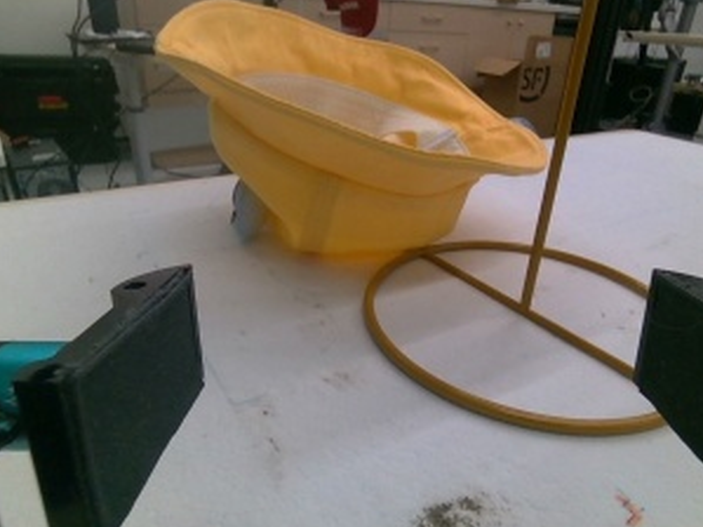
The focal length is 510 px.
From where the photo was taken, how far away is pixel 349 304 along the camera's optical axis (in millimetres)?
257

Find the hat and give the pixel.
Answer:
[363,125]

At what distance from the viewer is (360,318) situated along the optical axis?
24.6cm

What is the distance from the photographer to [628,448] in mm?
177

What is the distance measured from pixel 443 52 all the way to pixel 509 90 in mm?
408

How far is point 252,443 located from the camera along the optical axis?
0.17 m

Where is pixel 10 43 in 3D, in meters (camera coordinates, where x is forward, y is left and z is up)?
(2.437, 1.601, 1.034)

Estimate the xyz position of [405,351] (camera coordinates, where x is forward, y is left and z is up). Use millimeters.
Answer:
(223, -24, -39)

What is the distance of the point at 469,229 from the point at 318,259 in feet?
0.37

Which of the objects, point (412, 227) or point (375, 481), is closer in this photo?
point (375, 481)

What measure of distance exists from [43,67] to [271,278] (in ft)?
7.93

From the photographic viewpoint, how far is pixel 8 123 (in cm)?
221.9

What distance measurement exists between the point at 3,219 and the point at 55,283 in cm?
10.6

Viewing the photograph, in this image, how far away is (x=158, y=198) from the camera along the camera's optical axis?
1.244ft

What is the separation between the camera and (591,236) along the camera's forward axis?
348 mm

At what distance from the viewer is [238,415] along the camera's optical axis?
18.6 centimetres

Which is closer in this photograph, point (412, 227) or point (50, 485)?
point (50, 485)

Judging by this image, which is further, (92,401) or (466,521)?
(466,521)
